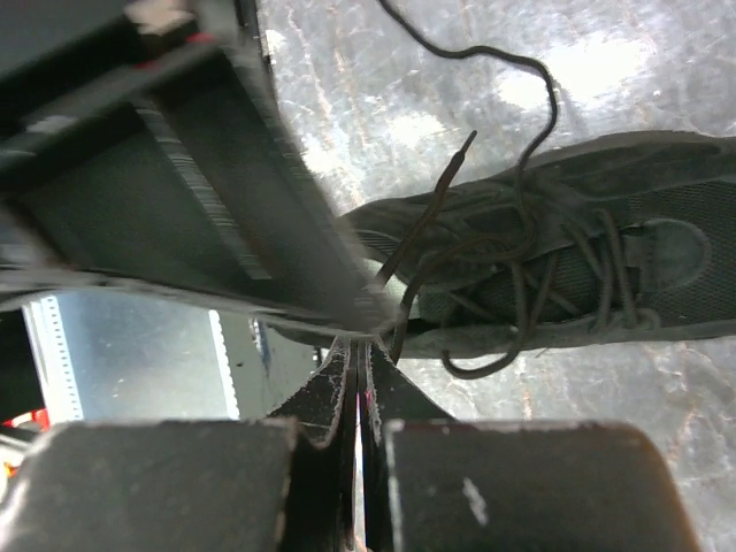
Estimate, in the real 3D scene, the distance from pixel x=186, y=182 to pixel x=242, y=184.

13 mm.

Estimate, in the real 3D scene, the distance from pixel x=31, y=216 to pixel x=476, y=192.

182 mm.

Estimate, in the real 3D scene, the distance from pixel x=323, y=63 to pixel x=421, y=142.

102 mm.

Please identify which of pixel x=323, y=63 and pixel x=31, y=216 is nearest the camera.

Pixel x=31, y=216.

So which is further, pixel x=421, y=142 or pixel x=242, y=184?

Pixel x=421, y=142.

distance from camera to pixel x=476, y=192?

224 mm.

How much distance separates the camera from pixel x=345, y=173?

338 mm.

